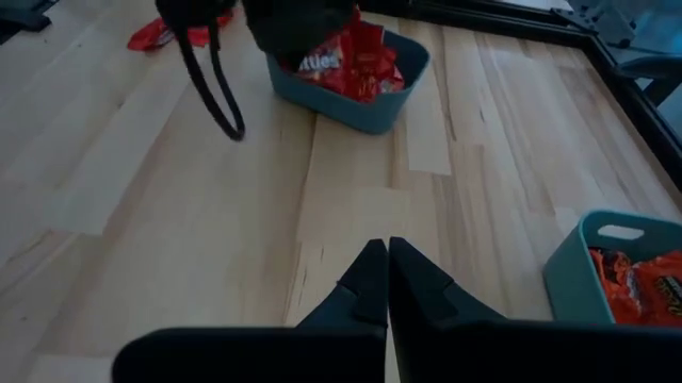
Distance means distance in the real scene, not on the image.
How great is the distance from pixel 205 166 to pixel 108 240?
0.299 ft

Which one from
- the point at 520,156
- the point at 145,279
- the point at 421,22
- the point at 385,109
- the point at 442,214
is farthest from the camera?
the point at 421,22

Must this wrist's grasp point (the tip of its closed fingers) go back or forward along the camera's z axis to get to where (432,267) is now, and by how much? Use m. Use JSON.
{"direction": "back", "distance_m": 0.027}

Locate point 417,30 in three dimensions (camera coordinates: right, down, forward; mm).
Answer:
(104, -237, 497)

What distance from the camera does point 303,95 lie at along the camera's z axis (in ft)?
1.132

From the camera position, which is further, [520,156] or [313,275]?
[520,156]

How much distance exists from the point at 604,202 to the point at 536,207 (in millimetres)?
79

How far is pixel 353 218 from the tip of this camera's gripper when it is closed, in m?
0.175

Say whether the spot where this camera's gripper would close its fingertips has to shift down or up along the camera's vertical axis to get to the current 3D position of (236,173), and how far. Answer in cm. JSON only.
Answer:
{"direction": "up", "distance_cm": 3.6}

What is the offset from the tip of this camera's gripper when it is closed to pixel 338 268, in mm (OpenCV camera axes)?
(-15, 36, 146)

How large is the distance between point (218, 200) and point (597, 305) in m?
0.269

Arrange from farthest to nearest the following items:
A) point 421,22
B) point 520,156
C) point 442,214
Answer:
1. point 421,22
2. point 520,156
3. point 442,214

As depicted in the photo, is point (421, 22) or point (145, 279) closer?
point (145, 279)

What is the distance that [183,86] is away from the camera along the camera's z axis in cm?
35.5

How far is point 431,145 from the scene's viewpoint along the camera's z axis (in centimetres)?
35.0

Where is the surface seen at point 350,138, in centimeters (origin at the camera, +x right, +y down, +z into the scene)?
(0.5, -5.4, 34.0)

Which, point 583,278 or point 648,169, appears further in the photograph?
point 648,169

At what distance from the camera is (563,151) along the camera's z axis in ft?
1.224

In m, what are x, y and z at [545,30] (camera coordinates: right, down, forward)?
(0.303, -0.248, 0.518)

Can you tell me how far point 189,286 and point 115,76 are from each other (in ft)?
0.834

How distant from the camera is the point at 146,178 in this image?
28.0cm

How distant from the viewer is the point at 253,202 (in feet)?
0.919

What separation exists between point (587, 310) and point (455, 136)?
0.667ft

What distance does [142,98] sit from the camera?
1.100 ft

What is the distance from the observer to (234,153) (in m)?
0.308

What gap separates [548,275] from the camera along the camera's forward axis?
26.6 cm

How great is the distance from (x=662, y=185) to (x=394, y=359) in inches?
13.95
